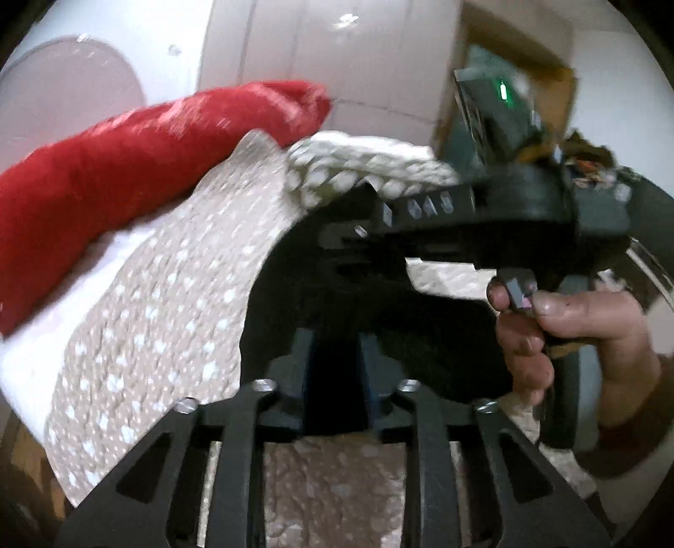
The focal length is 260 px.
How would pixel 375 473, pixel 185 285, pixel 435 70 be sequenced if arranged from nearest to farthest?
pixel 375 473
pixel 185 285
pixel 435 70

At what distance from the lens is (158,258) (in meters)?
0.279

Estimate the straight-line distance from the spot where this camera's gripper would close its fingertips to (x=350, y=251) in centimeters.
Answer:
5.6

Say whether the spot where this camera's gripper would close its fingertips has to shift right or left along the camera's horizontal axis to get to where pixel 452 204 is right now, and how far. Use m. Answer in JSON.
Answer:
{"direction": "right", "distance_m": 0.045}

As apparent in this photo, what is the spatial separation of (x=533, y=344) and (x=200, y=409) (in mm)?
140

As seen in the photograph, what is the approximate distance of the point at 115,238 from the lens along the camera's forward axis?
0.971 ft

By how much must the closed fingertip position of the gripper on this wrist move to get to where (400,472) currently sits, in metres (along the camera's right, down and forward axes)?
(0.051, 0.114, 0.021)

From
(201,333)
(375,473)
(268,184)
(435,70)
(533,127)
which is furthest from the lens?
(435,70)

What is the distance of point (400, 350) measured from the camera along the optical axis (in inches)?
9.11

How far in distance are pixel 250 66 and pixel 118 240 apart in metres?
2.111

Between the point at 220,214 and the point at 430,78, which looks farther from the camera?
the point at 430,78

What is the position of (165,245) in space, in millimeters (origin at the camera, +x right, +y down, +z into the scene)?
(-227, -41, 298)

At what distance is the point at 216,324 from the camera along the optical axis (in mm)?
237

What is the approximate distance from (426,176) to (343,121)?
1.741m

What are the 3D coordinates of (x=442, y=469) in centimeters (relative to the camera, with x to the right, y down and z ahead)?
(2.6, 4.5, 4.5)

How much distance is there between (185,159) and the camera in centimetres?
38.4

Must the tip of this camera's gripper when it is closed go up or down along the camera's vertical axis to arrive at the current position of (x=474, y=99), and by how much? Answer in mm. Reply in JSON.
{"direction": "up", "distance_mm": 119}

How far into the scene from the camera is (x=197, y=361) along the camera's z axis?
19.9 centimetres

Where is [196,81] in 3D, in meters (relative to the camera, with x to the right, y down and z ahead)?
(-1.212, -1.725, 1.571)

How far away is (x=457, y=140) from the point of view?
105.58 inches

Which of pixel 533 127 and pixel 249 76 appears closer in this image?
pixel 533 127

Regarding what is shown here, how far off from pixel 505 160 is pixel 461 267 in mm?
343

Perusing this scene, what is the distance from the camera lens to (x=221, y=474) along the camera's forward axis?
43 millimetres

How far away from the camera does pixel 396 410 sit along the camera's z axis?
0.232 ft

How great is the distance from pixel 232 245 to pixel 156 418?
24.8 cm

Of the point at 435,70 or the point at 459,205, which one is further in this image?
the point at 435,70

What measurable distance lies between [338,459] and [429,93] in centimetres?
237.0
